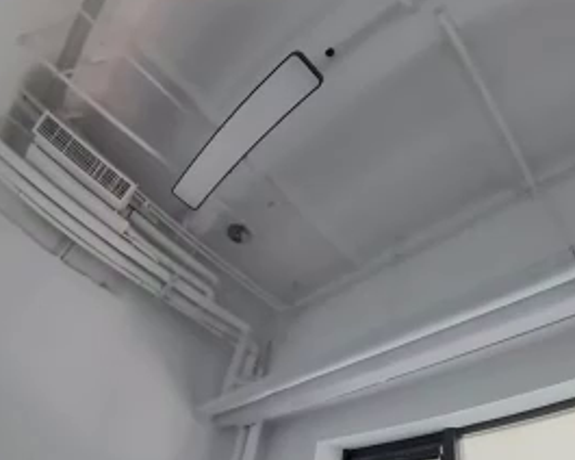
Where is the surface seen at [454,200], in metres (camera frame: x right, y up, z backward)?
(1.169, 0.260, -2.215)

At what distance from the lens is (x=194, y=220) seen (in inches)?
119.50

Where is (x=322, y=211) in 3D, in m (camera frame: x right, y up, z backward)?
(0.262, 0.146, -2.671)

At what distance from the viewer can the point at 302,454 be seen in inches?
81.58

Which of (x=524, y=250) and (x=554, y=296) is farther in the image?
(x=524, y=250)

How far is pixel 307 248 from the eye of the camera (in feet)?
9.632

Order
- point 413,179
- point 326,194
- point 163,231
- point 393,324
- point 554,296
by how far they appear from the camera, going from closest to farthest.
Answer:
1. point 554,296
2. point 393,324
3. point 413,179
4. point 326,194
5. point 163,231

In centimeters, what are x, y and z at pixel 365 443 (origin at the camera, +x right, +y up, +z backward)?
(42.5, -144.2, -191.8)

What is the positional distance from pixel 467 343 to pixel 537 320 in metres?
0.344

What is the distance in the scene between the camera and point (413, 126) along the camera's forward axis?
2.057 m

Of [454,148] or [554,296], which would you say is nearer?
[554,296]

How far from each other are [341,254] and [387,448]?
1623mm

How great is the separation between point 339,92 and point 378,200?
31.93 inches

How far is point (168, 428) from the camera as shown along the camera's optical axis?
2539 millimetres

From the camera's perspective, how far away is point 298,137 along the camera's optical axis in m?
2.384

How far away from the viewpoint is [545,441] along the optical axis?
105.9cm

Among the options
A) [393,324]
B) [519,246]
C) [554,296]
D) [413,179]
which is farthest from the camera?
[413,179]

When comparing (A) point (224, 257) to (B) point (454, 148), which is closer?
(B) point (454, 148)

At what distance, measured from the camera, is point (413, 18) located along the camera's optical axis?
1.716 metres

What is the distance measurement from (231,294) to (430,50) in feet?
8.625

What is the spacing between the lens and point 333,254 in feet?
9.490

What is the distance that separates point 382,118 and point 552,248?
133.7 centimetres

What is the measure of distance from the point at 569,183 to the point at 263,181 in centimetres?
215.6
